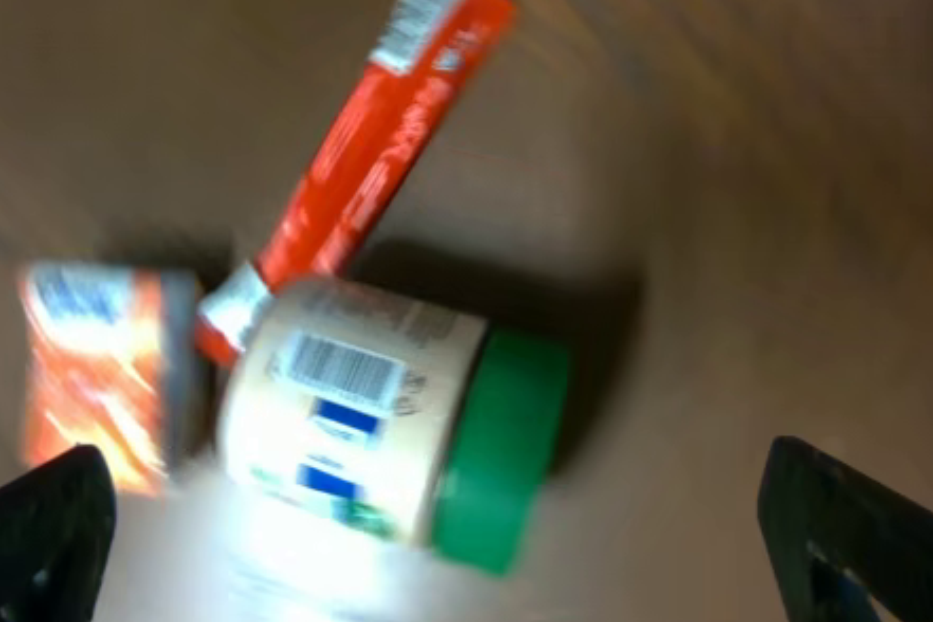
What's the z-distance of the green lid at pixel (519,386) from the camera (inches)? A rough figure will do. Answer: 7 in.
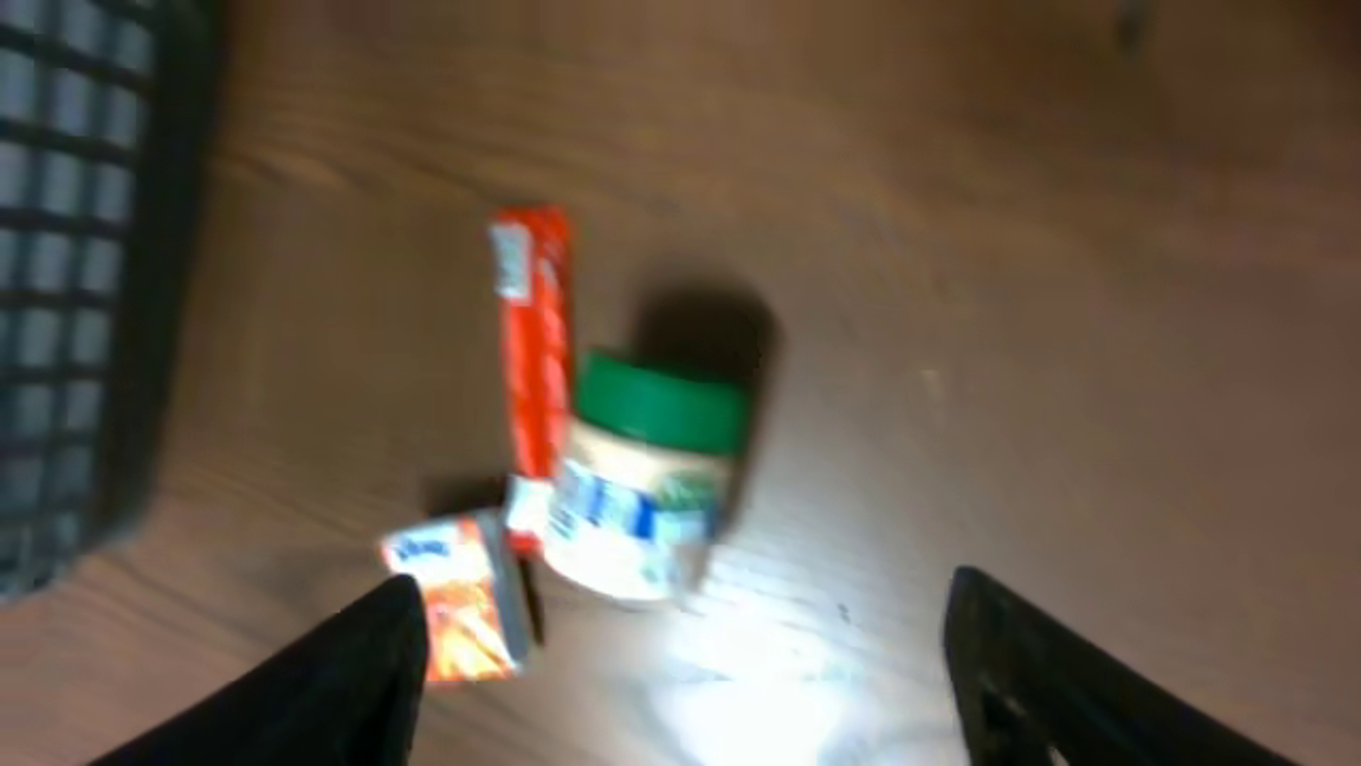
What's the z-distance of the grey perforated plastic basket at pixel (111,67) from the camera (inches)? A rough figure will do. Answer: 12 in.
